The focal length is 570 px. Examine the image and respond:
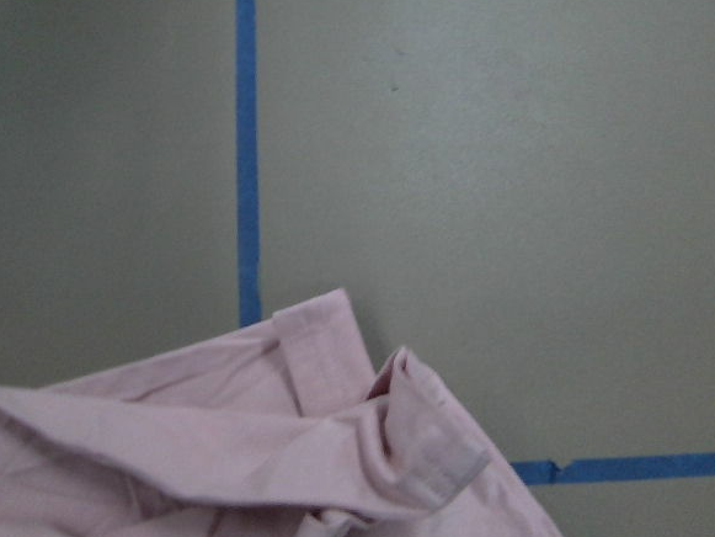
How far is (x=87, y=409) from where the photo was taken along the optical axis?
0.23 meters

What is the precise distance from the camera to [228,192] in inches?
10.41

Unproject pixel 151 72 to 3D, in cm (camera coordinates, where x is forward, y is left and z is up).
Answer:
(27.5, 10.1, 9.6)

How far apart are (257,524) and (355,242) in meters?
0.12

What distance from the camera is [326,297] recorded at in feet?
0.83

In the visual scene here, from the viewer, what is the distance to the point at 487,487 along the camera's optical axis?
0.780 feet

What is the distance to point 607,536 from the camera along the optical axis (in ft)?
0.79

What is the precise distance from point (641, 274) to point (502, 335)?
7.5 centimetres

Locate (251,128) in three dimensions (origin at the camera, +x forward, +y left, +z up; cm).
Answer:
(27.2, 5.1, 6.7)

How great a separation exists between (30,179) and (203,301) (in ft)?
0.33

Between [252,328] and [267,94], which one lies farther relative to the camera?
[267,94]

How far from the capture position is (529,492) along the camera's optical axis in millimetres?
243

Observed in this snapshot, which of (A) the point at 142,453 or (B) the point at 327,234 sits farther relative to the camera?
(B) the point at 327,234

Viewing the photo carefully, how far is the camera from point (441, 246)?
0.27 meters

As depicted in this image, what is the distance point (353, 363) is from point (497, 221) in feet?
0.32

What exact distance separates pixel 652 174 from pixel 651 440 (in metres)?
0.13

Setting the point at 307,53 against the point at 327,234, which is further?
the point at 307,53

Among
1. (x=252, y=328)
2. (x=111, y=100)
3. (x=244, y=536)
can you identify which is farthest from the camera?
(x=111, y=100)

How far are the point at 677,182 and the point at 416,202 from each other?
0.13 metres

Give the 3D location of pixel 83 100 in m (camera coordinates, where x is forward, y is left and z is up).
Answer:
(0.269, 0.131, 0.080)

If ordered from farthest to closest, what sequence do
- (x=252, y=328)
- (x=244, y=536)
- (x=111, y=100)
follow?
(x=111, y=100), (x=252, y=328), (x=244, y=536)

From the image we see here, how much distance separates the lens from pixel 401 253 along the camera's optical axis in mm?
263

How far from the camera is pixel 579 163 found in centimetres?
28.1
